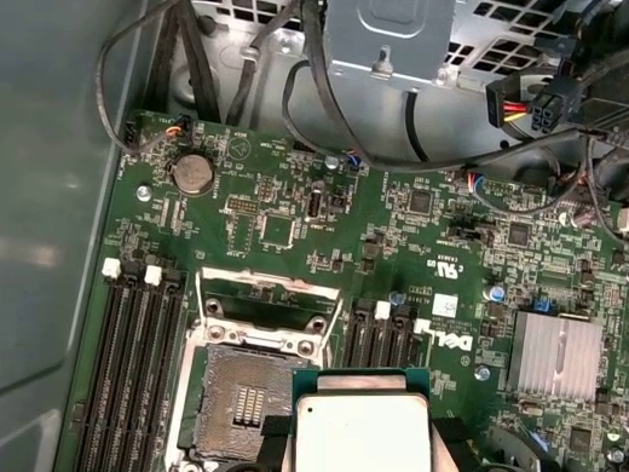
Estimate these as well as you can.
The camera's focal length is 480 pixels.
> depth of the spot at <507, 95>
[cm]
It's roughly 22.7 centimeters from the lens.
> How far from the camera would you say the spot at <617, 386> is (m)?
0.262 meters from the camera.
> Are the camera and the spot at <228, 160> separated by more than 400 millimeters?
no
